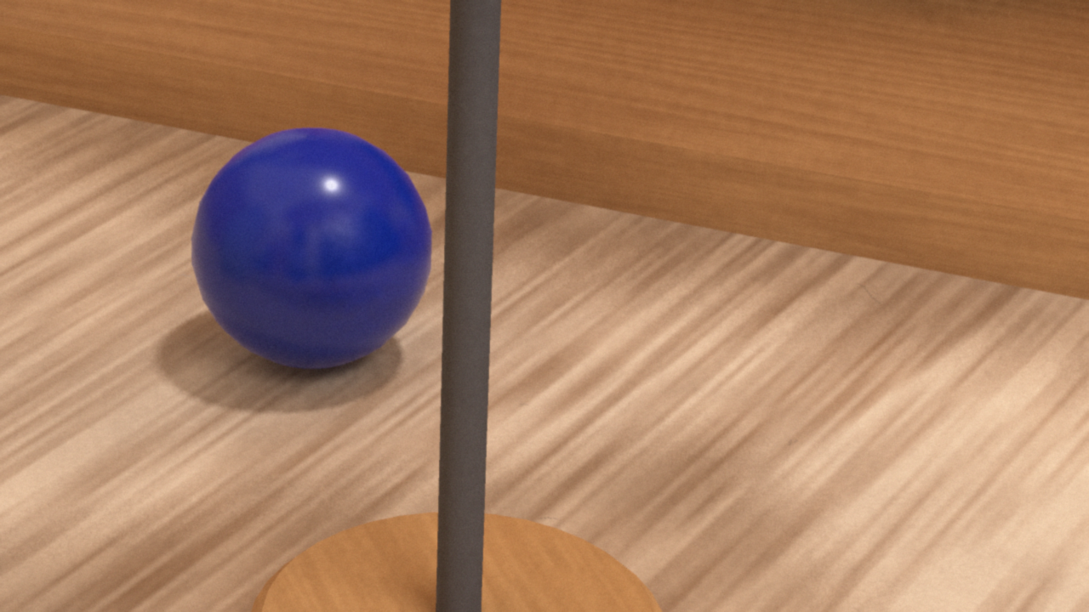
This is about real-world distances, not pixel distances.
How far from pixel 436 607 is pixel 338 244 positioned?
7.8 cm

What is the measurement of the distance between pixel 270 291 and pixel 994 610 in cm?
12.4

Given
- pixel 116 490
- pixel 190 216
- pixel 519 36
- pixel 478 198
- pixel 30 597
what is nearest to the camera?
pixel 478 198

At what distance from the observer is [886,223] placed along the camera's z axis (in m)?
0.513

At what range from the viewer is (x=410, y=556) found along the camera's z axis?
0.407 meters

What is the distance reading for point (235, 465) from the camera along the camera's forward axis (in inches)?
17.46

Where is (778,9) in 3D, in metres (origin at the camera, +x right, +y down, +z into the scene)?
(0.048, -0.061, 0.584)

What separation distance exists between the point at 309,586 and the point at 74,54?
192 millimetres

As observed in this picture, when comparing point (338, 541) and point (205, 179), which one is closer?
point (338, 541)

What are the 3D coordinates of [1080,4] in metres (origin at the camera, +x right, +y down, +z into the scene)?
(0.113, -0.063, 0.593)

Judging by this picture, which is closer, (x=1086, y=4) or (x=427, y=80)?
(x=427, y=80)

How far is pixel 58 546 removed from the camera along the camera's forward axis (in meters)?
0.421

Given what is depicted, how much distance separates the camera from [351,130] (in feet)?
1.783

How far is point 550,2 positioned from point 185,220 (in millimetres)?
103

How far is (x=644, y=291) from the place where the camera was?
502 mm

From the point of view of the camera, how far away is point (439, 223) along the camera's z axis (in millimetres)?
524

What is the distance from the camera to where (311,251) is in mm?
448
